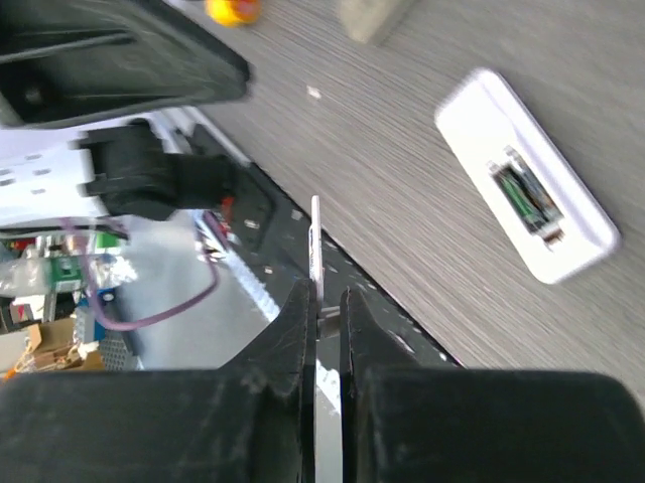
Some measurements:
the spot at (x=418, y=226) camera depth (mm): 326
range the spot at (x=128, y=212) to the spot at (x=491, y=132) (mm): 342
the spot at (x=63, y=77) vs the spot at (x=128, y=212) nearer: spot at (x=63, y=77)
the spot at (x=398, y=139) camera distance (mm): 334
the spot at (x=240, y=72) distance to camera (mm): 141
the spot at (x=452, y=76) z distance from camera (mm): 297
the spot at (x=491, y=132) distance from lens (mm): 257
